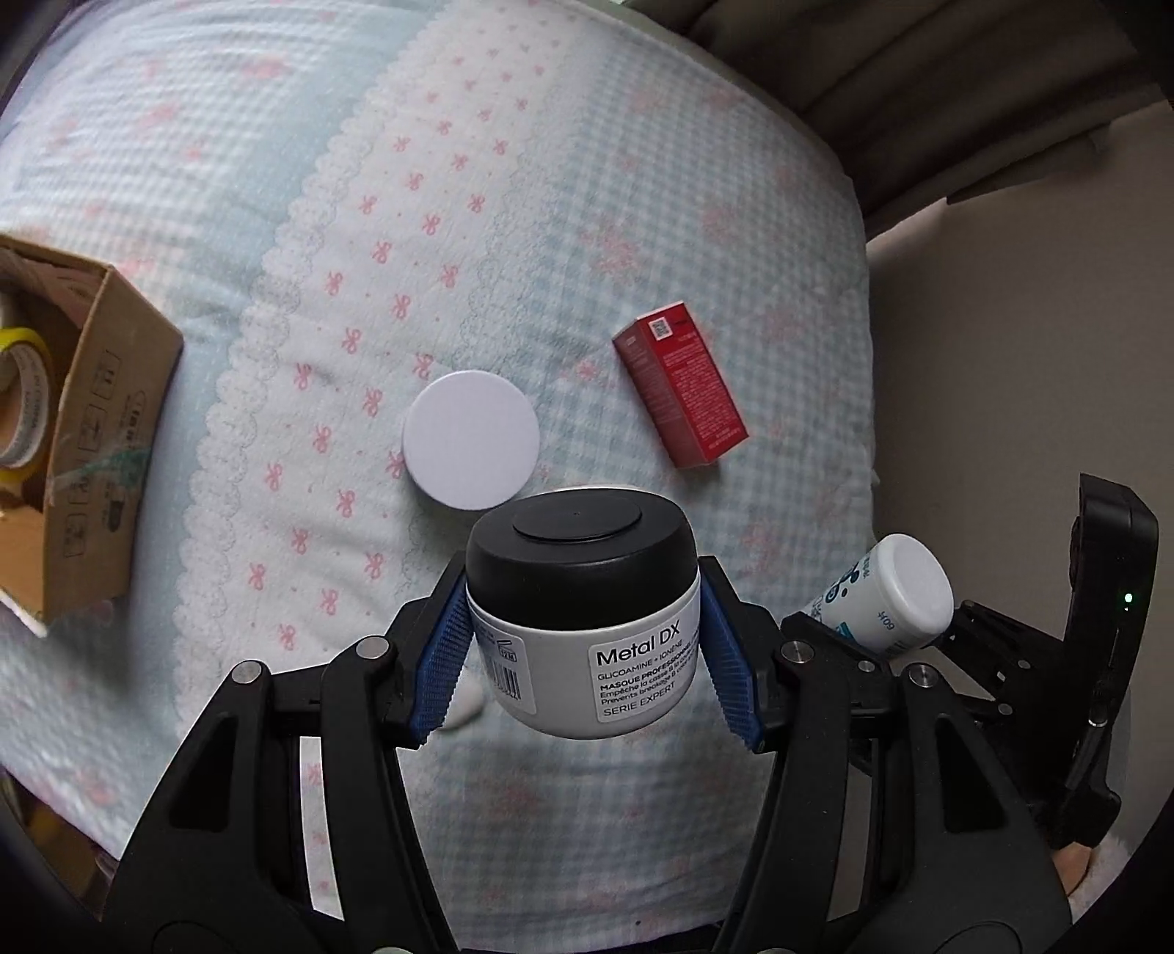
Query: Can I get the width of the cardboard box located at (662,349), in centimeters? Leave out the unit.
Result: 5.5
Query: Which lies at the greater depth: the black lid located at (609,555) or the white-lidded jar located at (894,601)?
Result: white-lidded jar
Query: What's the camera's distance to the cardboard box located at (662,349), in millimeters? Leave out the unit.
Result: 285
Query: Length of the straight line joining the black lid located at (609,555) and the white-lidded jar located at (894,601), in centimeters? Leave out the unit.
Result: 12.7
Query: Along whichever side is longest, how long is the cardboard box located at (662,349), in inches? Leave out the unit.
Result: 4.1
